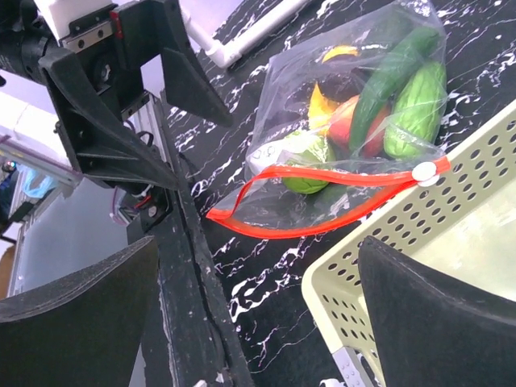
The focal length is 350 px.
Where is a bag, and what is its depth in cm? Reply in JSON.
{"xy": [353, 100], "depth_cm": 34.0}
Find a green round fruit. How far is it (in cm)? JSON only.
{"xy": [308, 145], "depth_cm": 33.7}
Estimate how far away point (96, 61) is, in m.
0.27
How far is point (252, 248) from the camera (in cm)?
43.6
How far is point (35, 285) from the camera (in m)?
0.79
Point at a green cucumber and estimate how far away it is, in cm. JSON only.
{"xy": [401, 64], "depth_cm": 32.6}
